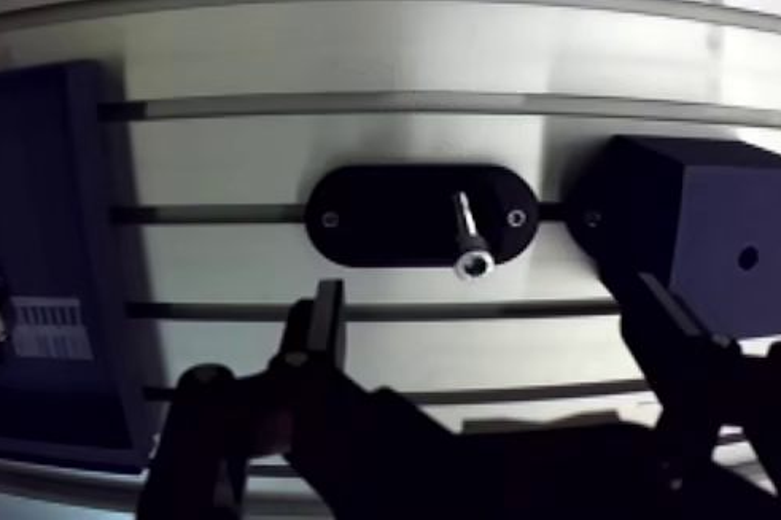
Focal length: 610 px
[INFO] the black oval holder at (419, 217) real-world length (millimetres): 105
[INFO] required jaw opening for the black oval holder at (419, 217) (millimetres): 45
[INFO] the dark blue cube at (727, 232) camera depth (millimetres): 208
